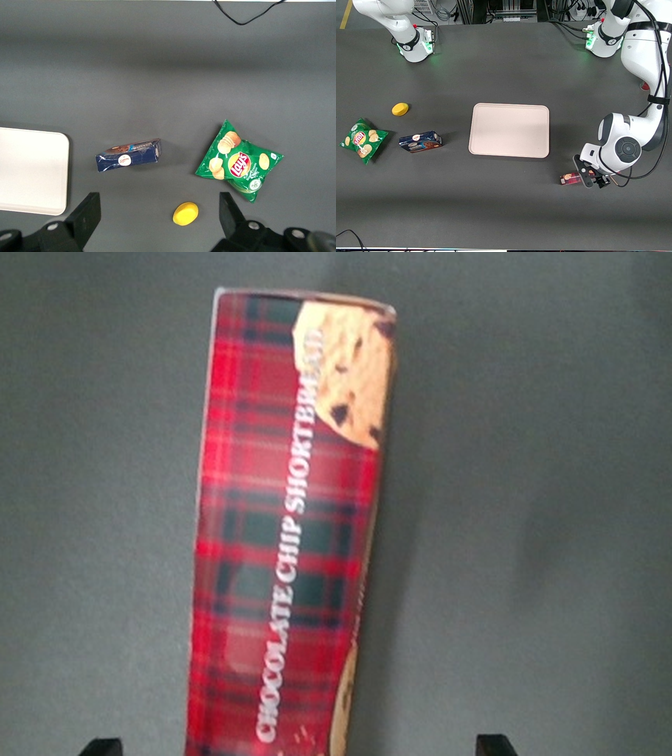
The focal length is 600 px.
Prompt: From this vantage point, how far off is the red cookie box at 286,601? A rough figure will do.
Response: 139 millimeters

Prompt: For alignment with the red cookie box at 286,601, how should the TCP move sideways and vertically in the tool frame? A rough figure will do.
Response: Left 0 millimeters and up 43 millimeters

